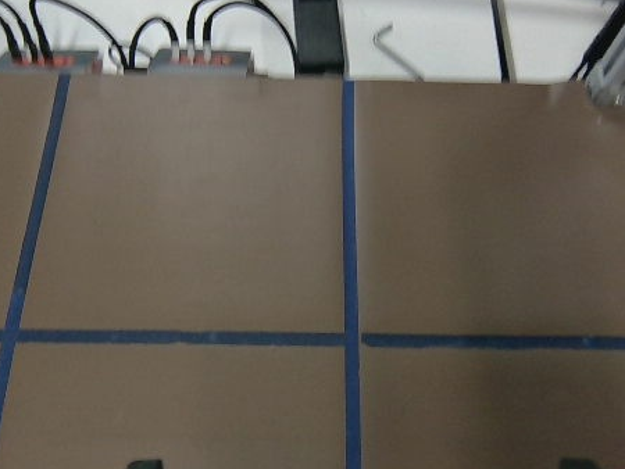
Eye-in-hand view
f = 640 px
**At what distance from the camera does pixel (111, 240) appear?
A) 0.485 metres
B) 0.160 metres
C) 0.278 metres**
A) 0.485 metres

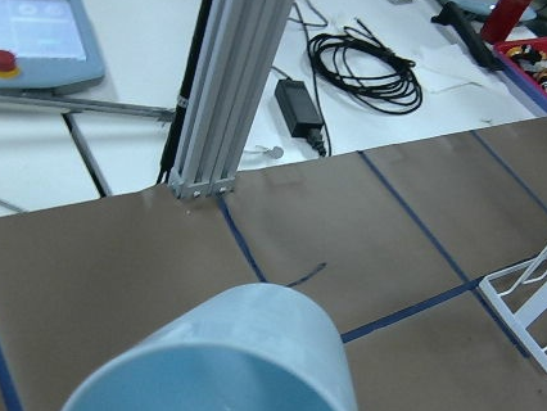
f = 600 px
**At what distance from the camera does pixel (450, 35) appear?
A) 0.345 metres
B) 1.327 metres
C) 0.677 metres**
B) 1.327 metres

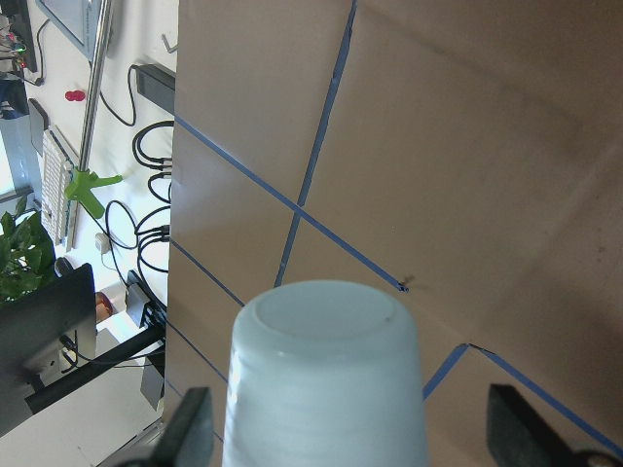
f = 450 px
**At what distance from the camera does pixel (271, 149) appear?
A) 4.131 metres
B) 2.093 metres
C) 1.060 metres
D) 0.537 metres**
D) 0.537 metres

